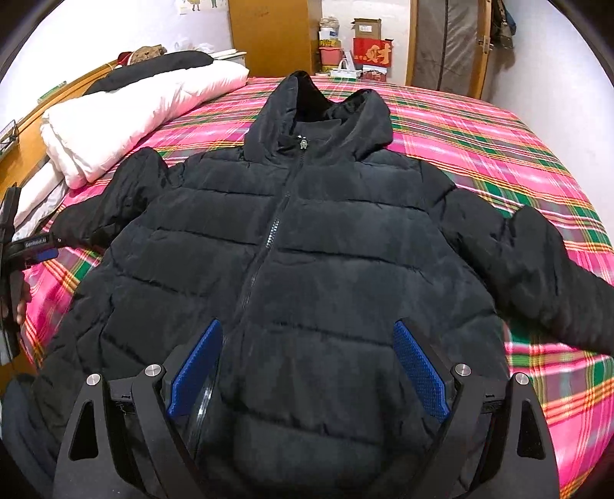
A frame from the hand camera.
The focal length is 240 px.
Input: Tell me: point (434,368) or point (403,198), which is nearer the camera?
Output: Point (434,368)
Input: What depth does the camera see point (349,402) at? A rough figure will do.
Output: 135 mm
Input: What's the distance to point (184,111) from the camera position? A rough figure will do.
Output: 695 mm
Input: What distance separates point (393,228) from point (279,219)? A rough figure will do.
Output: 125 mm
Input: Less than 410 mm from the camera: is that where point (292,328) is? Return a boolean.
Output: True
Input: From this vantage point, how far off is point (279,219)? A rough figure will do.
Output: 259 mm
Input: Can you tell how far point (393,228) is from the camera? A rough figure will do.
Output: 234 mm
